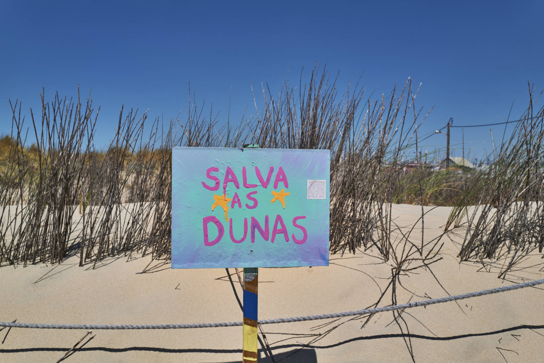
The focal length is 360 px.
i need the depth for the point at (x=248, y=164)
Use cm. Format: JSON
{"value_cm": 115.1}
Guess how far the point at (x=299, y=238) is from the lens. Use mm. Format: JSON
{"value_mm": 1174}
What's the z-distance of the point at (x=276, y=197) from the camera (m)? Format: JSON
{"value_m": 1.162}
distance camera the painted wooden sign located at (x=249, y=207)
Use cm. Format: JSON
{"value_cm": 114.6}
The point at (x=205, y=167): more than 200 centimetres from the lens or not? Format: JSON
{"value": false}
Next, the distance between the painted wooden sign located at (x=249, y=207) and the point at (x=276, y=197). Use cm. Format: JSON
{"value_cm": 9.4}
